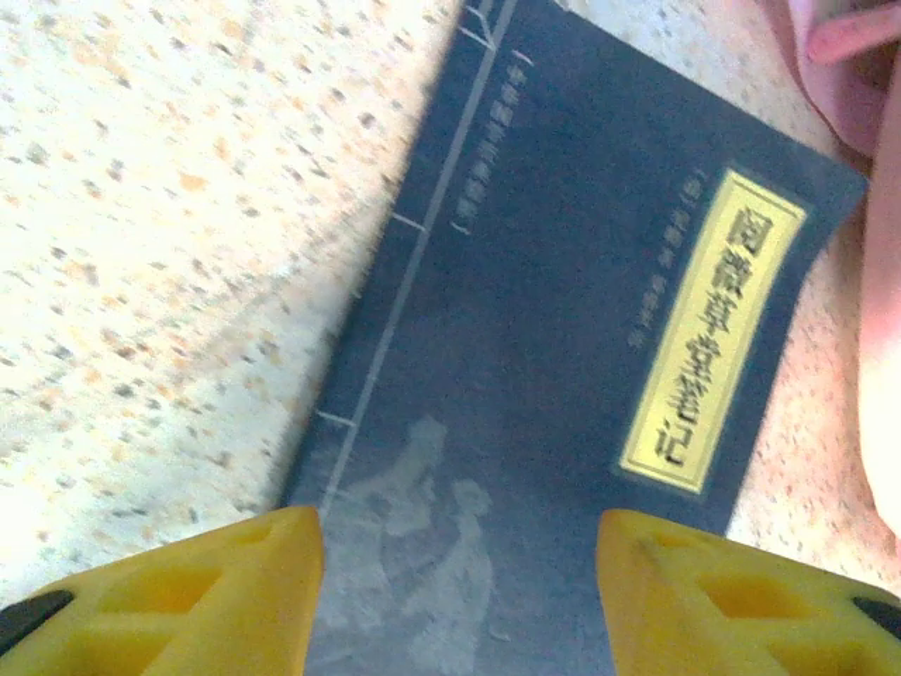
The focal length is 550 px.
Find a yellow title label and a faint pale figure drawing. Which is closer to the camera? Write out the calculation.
Yellow title label: at (715, 331), depth ≈ 16.4 cm
Faint pale figure drawing: at (423, 535), depth ≈ 13.8 cm
Comparison: 13.8 < 16.4
Closer to the camera: faint pale figure drawing
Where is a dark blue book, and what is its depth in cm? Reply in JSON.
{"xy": [563, 352], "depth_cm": 14.9}
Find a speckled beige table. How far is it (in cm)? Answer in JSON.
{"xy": [155, 211], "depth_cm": 11.6}
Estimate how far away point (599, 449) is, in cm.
15.6
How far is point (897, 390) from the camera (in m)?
0.187
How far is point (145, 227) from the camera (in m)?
0.116
